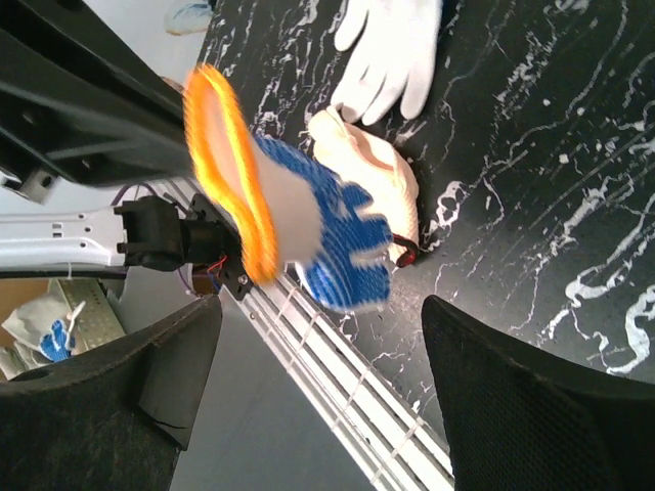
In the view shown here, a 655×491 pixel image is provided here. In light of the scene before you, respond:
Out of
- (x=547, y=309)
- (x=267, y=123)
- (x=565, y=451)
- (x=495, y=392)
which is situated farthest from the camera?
(x=267, y=123)

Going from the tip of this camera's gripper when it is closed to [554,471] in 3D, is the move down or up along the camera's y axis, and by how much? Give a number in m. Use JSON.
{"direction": "down", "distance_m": 0.017}

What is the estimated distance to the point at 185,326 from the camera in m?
0.110

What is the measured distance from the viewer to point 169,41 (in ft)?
2.279

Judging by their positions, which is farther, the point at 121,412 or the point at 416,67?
the point at 416,67

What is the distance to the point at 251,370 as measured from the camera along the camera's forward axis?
1.790 feet

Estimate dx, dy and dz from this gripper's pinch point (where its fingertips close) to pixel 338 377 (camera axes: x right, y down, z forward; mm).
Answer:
(14, 124, 299)

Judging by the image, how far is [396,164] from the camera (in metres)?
0.375

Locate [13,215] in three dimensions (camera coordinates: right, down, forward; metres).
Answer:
(-0.340, -0.037, 0.429)

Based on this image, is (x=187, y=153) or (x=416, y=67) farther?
(x=416, y=67)

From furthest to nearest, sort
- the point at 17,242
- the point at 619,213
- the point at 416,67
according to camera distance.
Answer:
the point at 17,242 → the point at 416,67 → the point at 619,213

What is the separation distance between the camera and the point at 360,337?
0.429 meters

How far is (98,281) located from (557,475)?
3.307 ft

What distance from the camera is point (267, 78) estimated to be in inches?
21.69

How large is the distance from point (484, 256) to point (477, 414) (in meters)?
0.271

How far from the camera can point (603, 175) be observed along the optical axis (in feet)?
0.949

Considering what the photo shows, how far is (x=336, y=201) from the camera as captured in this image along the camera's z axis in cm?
17.3

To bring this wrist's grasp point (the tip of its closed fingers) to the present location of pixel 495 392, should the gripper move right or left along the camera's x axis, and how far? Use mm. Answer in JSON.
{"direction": "right", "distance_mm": 38}

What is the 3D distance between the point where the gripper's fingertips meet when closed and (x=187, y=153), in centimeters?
7.5

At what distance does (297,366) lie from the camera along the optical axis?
0.490 metres

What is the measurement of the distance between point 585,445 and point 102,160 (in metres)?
0.193

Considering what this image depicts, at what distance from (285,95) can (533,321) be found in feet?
1.308

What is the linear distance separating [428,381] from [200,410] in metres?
0.407

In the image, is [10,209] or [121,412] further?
[10,209]

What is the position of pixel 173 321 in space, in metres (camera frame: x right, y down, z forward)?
(-0.042, 0.020, 0.109)

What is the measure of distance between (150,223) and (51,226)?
10.1 cm

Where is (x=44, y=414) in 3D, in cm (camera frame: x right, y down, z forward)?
(-4.0, 2.3, 5.5)
